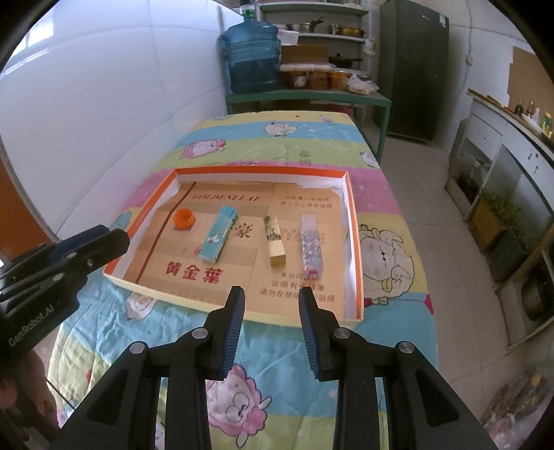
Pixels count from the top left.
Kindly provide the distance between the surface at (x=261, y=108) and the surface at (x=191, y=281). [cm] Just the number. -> 168.5
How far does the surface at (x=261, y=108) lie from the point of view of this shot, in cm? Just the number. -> 151.3
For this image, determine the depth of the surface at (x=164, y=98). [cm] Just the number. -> 43.8
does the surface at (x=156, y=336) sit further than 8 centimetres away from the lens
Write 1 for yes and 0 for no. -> 1
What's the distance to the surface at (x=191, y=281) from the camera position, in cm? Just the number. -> 23.2
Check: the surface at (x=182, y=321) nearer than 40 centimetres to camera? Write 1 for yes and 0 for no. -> 1
